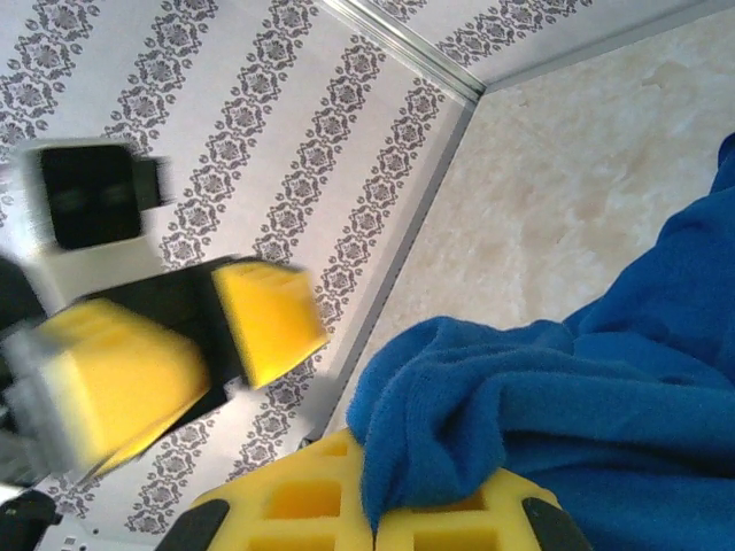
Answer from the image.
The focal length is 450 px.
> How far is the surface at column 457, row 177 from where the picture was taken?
around 29.1 inches
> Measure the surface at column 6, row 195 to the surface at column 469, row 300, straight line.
around 25.6 inches
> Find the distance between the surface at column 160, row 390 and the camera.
around 5.1 inches
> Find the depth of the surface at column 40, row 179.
around 6.9 inches
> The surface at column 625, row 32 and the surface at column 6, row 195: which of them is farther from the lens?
the surface at column 6, row 195
